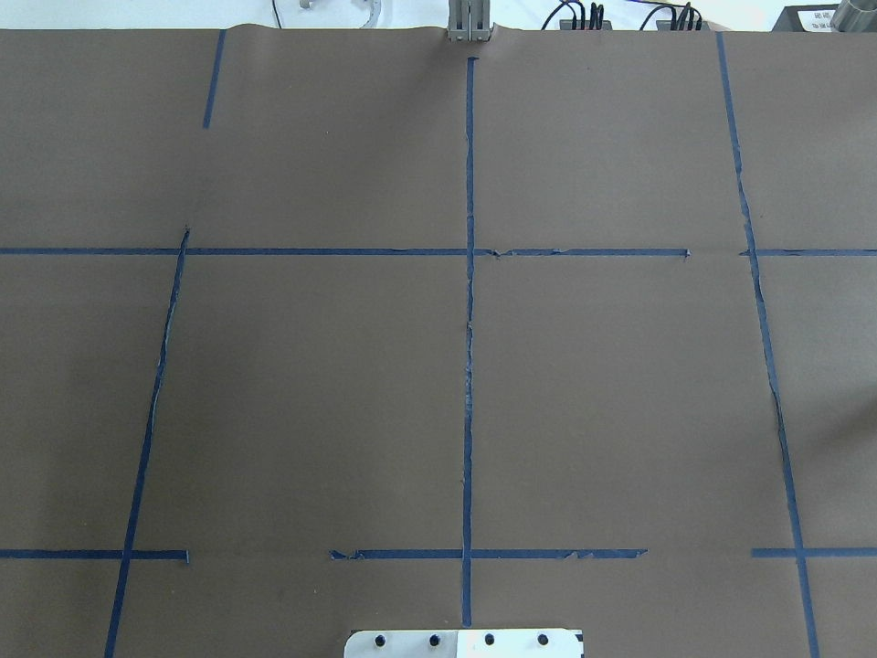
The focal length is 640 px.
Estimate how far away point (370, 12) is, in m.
1.17
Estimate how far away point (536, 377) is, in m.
0.83
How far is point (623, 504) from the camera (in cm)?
78.2
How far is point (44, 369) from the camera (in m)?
0.83
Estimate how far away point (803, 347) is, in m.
0.85
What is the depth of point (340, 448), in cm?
79.6
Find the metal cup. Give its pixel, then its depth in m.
(851, 15), 1.076 m
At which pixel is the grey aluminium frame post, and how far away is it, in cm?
(468, 20), 99.4 cm
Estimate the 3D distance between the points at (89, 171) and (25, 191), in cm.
9.4
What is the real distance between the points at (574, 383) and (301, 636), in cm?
43.9
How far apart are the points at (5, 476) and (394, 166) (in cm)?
63.9
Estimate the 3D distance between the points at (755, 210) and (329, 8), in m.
0.85
